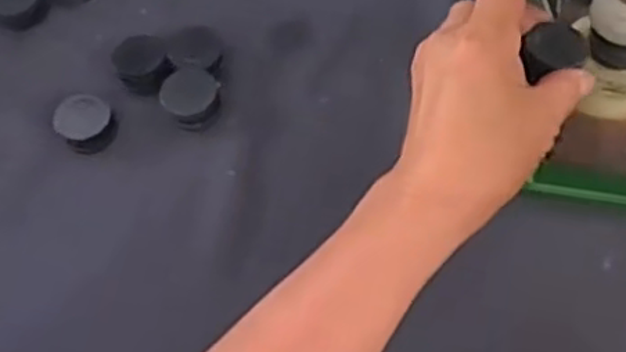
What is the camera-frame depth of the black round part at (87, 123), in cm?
49.3
